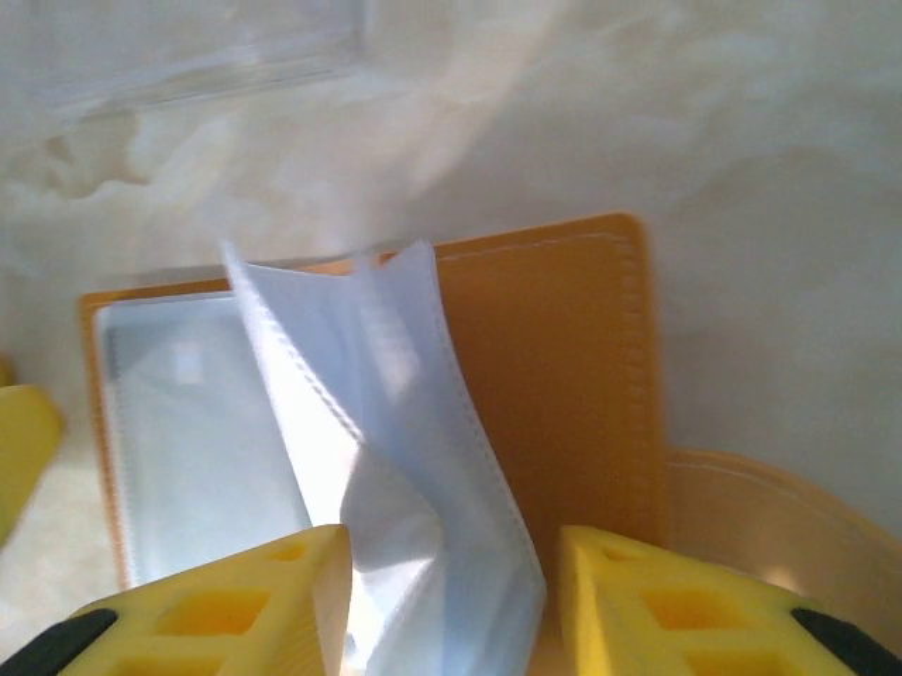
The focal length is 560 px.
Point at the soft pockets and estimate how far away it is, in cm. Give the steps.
Location: (381, 409)
Opposite edges: (297, 481), (482, 428)
Size in pixels = √((482 − 297)² + (481 − 428)²) = 192 px
Actual size ≈ 4.2 cm
Distance from the camera = focal length × actual size ÷ size in pixels = 560 × 4.2 ÷ 192 = 12.2 cm
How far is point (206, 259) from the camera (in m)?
0.152
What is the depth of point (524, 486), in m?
0.112
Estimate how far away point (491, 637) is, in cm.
10.6
